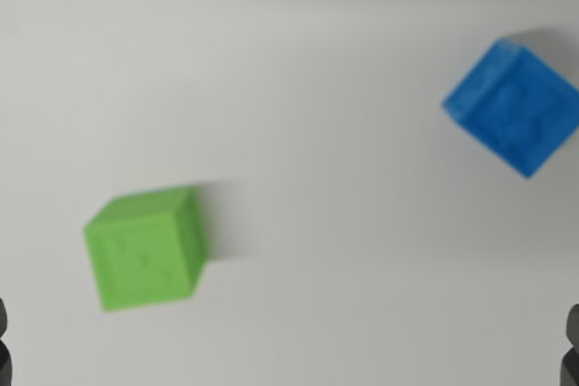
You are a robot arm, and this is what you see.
With left and right reversed by mistake, which of the blue cube seen at x=514, y=103 or the green cube seen at x=146, y=243 would be picked as 'the one on the left'? The blue cube.
To bring the green cube seen at x=146, y=243 toward the blue cube seen at x=514, y=103, should the gripper drag it rightward in the image? Yes.
Using top-left origin pixel coordinates, which of the green cube seen at x=146, y=243 or the blue cube seen at x=514, y=103 has the maximum vertical coordinate? The green cube.
